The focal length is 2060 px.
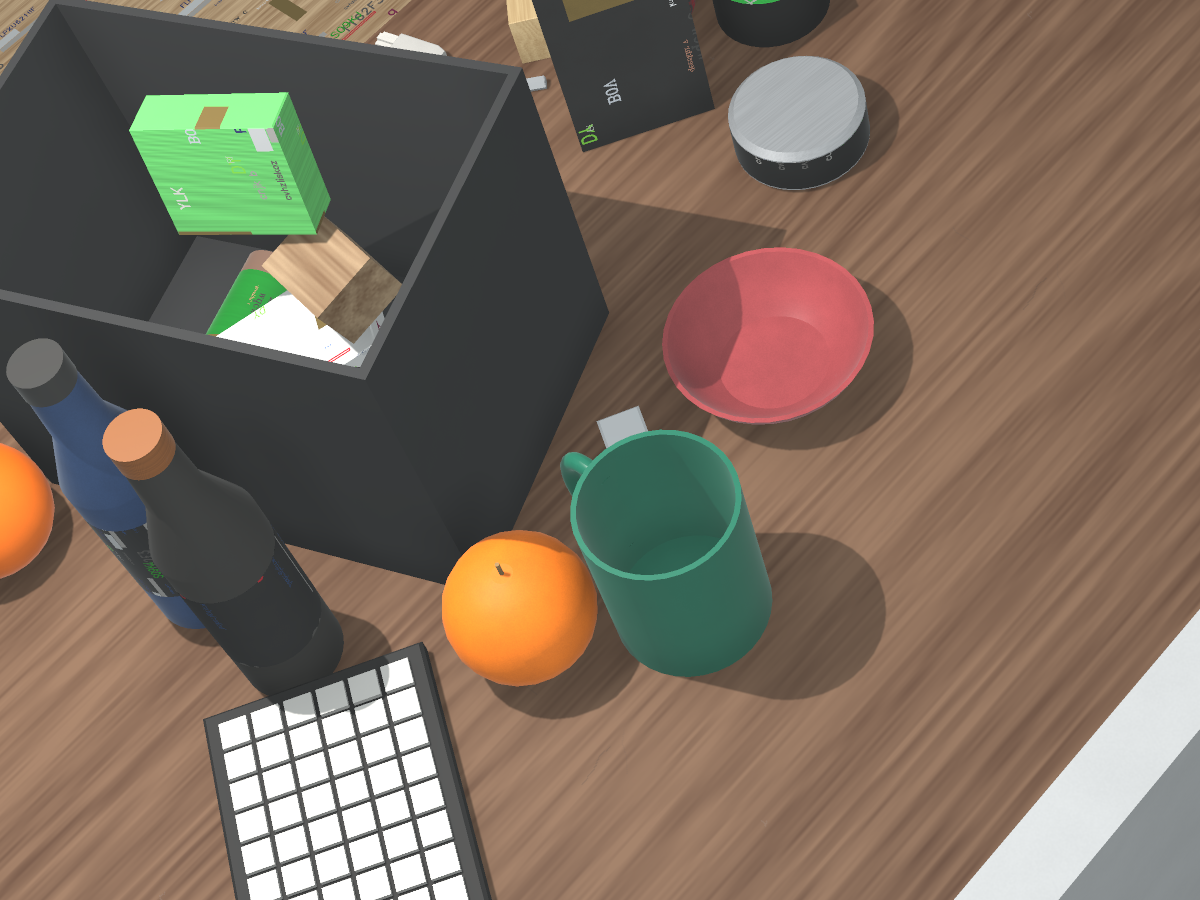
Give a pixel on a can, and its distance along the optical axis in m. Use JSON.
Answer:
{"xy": [799, 122], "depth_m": 1.254}

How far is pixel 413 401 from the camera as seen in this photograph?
40.74 inches

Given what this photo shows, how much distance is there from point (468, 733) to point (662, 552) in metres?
0.147

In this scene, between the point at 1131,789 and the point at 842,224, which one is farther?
the point at 842,224

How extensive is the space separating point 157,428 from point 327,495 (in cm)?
16.1

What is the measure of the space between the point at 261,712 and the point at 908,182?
50.0cm

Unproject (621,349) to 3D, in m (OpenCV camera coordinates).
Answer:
(0.013, -0.060, 1.235)

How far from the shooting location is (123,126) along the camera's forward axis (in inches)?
49.45

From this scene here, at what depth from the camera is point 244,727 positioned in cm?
113.2

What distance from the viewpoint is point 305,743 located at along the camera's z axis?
1.119 metres

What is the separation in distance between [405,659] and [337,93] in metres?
0.316

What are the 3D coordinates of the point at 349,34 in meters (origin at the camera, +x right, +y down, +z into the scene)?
(-0.299, -0.496, 2.461)

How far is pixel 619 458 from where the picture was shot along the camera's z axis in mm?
1073

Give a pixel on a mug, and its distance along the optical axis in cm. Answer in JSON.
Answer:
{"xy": [665, 529], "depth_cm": 114.3}

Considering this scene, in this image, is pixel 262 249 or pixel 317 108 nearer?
pixel 317 108

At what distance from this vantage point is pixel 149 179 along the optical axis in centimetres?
129.2

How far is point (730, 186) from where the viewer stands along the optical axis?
1.284m

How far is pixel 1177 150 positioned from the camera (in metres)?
1.226

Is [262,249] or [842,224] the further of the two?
[262,249]
